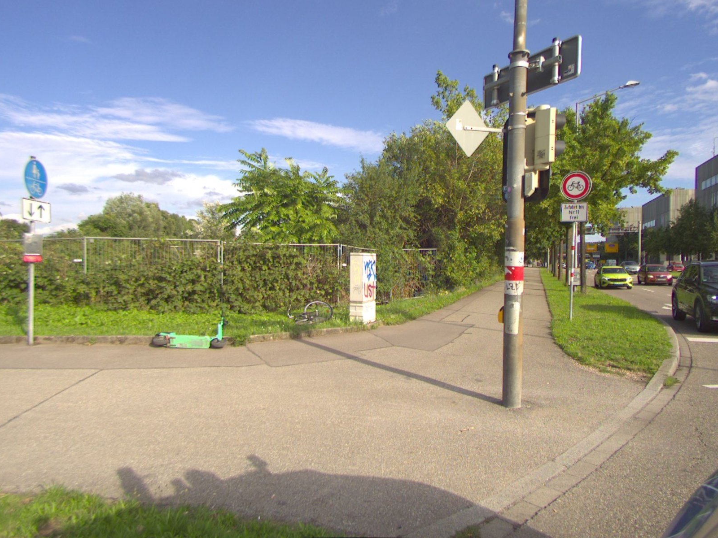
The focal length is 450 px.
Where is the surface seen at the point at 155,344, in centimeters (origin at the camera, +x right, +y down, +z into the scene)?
(-329, 117, 722)

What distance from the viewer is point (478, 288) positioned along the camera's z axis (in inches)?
851

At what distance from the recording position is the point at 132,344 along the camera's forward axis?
23.3 ft

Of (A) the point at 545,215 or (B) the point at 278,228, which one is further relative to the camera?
(A) the point at 545,215

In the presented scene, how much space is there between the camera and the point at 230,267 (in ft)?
40.0

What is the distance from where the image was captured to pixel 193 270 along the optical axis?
11.4 m

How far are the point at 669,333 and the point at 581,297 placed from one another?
8.86 metres

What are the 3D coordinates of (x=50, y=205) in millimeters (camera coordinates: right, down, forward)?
(-5042, -1007, 7257)

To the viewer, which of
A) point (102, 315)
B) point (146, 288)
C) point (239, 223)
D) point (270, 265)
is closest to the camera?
point (102, 315)

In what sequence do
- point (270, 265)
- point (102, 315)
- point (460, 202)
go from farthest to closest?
1. point (460, 202)
2. point (270, 265)
3. point (102, 315)

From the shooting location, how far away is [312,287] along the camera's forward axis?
1322 centimetres

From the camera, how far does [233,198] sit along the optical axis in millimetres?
13489

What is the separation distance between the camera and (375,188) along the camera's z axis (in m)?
15.3

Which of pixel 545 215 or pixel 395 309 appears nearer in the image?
pixel 395 309

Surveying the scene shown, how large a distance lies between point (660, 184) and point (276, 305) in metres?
14.5

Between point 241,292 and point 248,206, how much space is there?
2604mm

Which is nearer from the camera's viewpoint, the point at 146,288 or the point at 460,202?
the point at 146,288

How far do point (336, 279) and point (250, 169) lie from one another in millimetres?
4353

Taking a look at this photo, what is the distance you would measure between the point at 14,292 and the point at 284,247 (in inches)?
282

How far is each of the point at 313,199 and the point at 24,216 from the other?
28.3ft

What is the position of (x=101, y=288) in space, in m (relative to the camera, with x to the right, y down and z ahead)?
(-6.81, 0.48, 11.79)

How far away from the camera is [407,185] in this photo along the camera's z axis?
15.3m

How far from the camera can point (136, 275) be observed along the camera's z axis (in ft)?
37.7
